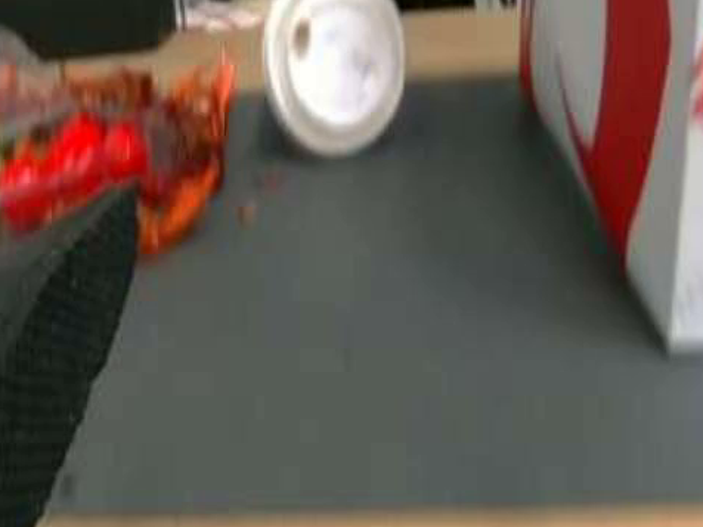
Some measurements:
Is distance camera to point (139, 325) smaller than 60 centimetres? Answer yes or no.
yes
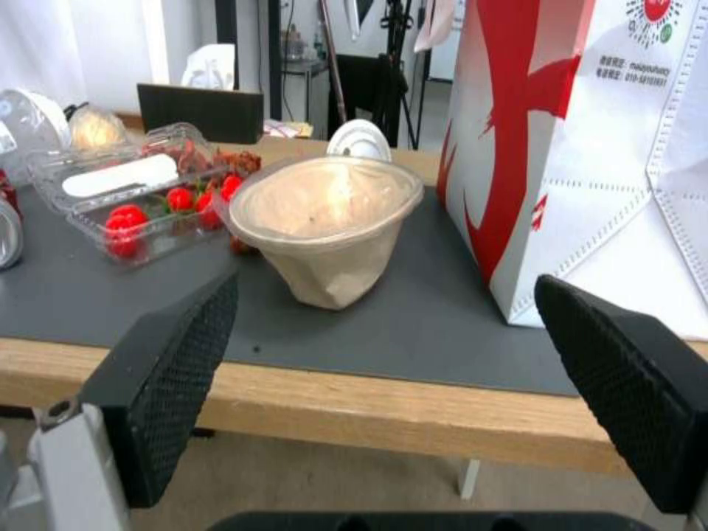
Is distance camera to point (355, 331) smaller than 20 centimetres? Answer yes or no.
no
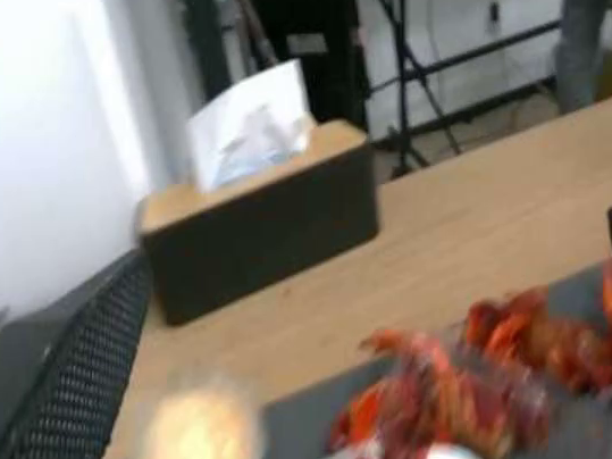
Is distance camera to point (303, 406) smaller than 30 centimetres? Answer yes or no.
no
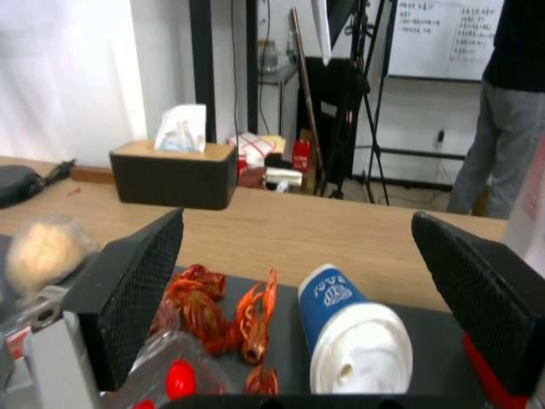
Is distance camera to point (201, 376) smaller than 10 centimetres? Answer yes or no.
no
